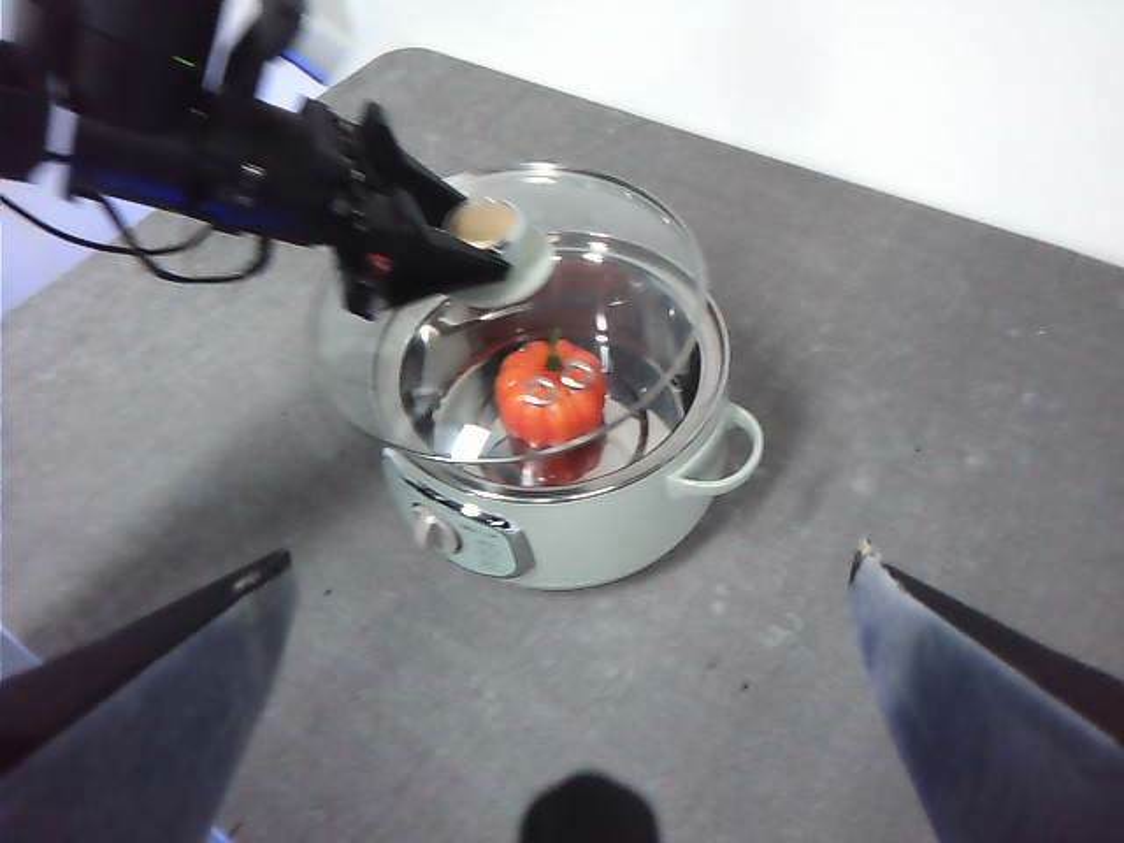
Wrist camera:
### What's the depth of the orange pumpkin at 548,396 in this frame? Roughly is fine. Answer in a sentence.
I'd say 0.54 metres.

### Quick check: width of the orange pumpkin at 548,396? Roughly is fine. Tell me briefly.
The orange pumpkin at 548,396: about 0.08 metres.

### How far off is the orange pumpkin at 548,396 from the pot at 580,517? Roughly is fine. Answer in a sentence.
The distance is about 0.10 metres.

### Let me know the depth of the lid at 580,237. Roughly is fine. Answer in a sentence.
It's roughly 0.57 metres from the lens.

